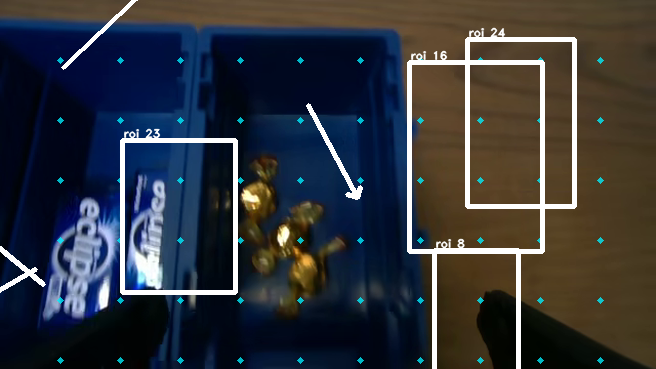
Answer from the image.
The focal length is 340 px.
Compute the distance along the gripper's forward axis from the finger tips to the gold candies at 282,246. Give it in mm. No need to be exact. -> approx. 92 mm
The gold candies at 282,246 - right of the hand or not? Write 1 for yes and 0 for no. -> 0
